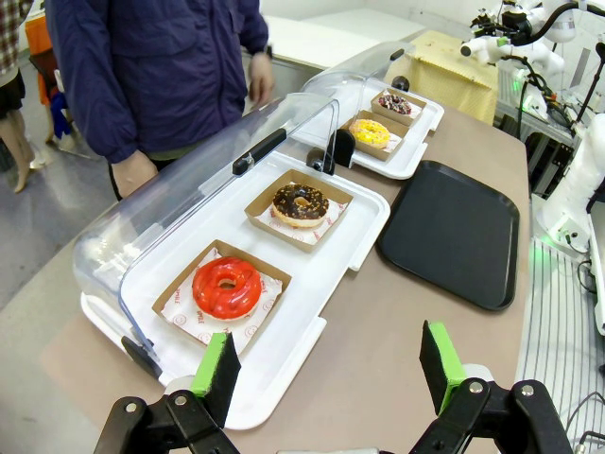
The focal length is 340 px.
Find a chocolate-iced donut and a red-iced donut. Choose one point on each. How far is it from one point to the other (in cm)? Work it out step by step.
Chocolate-iced donut: at (299, 205), depth: about 55.9 cm
Red-iced donut: at (228, 288), depth: about 44.4 cm
Difference in the image plane: about 15.0 cm
Depth difference = 55.9 - 44.4 = 11.5 cm
Straight-line distance = sqrt(difference in the image plane^2 + depth difference^2) = sqrt(15.0^2 + 11.5^2) = 18.9 cm
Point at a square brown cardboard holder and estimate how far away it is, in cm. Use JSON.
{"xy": [257, 207], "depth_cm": 56.0}
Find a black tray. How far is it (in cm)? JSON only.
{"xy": [450, 232], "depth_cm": 60.0}
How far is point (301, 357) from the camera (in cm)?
39.3
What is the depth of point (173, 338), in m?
0.40
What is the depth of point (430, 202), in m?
0.65
